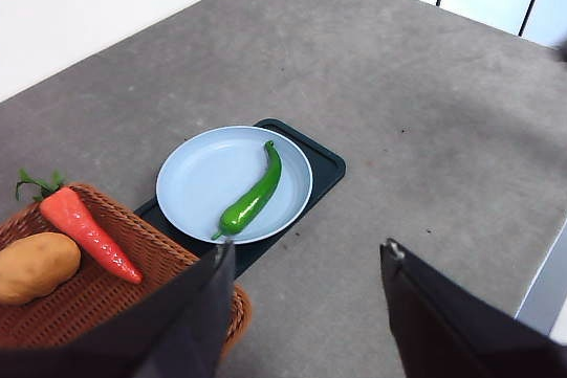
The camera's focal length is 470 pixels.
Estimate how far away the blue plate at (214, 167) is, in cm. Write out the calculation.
True span ≈ 20.5 cm
Opposite edges: (156, 184), (311, 184)
Span in the image = 311 - 156 = 155 px
Distance = focal length * true span / span in the image = 470 * 20.5 / 155 = 62.2 cm
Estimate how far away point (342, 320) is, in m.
0.517
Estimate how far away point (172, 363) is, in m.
0.087
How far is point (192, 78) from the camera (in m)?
0.814
